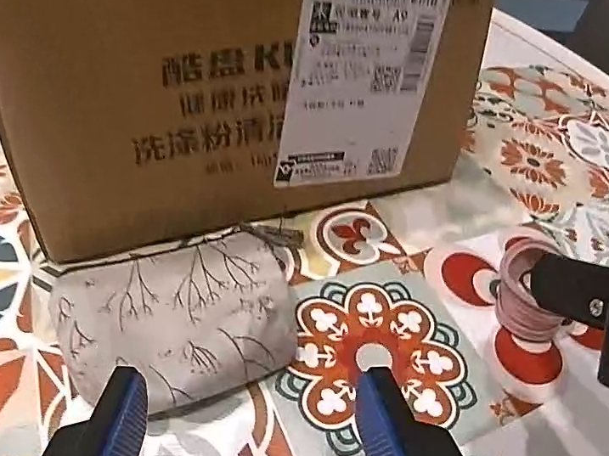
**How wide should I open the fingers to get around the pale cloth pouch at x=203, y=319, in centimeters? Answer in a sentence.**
Edge to edge, the pale cloth pouch at x=203, y=319 spans 8.8 cm.

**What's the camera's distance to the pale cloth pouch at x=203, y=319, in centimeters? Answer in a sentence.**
The distance from the camera to the pale cloth pouch at x=203, y=319 is 20.3 cm.

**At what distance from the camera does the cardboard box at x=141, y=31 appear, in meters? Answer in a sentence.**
Looking through the camera, the cardboard box at x=141, y=31 is about 0.177 m away.

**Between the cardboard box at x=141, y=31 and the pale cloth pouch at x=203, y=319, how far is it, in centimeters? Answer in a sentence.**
The distance of the pale cloth pouch at x=203, y=319 from the cardboard box at x=141, y=31 is about 11.2 cm.

